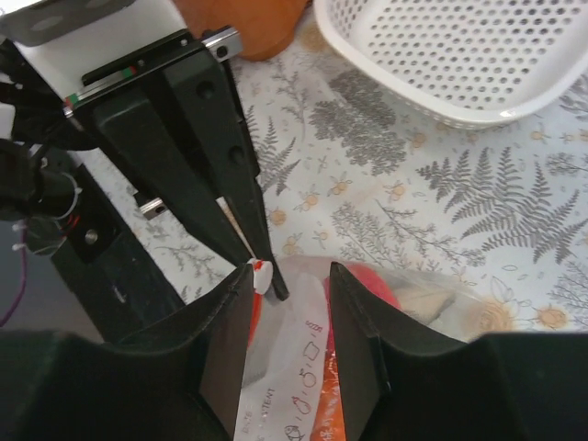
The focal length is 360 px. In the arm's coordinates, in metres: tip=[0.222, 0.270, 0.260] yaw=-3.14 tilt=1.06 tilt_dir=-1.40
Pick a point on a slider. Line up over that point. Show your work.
Slider: at (261, 277)
Where the gripper would land: (361, 280)
Offset right in the picture ~ -0.021 m
Offset up in the picture ~ -0.002 m
Picture right, in the arm's axes = (cos(yaw), sin(yaw)) = (cos(-3.14), sin(-3.14)) = (-1.000, -0.002)
Picture up, in the arm's axes = (-sin(yaw), cos(yaw)) = (0.002, -1.000)
Move = offset right * picture right + offset up * picture up = -0.021 * (-1.000, -0.002) + (-0.002) * (0.002, -1.000) = (0.021, 0.002) m
New position = tip + move = (0.222, 0.270) + (0.021, 0.002) = (0.243, 0.272) m
Distance to move = sqrt(0.021**2 + 0.002**2) = 0.021 m
Already lined up (within 0.02 m)? 0.021 >= 0.02, so no
